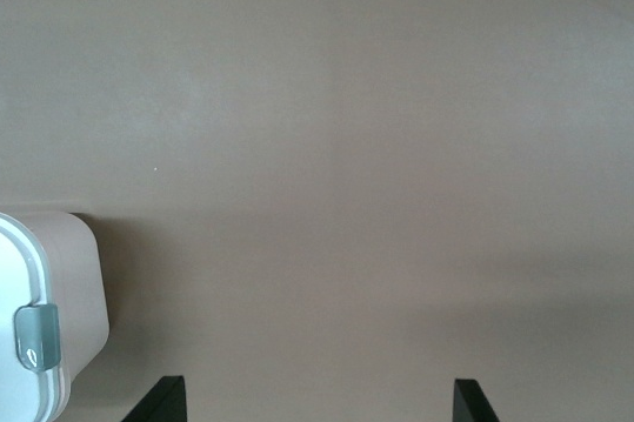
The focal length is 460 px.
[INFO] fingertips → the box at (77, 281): 44.7 cm
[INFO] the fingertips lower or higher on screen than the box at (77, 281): lower
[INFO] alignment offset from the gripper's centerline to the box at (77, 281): 29.3 cm to the left, 4.1 cm down
